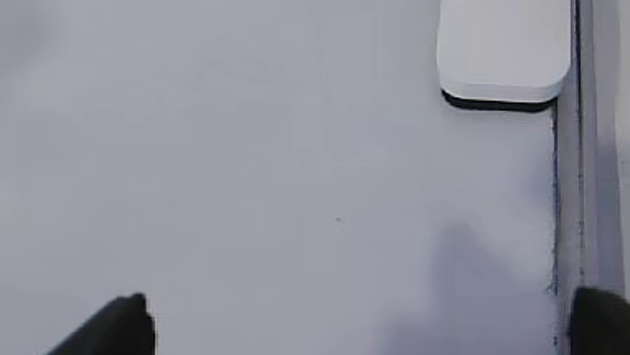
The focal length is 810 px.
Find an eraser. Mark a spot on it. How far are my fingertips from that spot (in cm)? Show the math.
Where the fingertips would meet: pixel (357, 342), depth ≈ 12.1 cm
Eraser: pixel (505, 4), depth ≈ 40.2 cm
Forward = object depth - fingertip depth = 40.2 - 12.1 = 28.1 cm
Right of the fingertips ≈ 7.1 cm
Down from the fingertips ≈ -10.9 cm
Total distance = √(forward² + right² + down²) = √(28.1² + 7.1² + (-10.9)²) = 31.0 cm
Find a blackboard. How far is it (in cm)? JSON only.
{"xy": [571, 53], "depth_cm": 41.2}
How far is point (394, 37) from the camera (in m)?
0.43
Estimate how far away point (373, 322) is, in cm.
33.0
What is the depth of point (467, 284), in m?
0.34
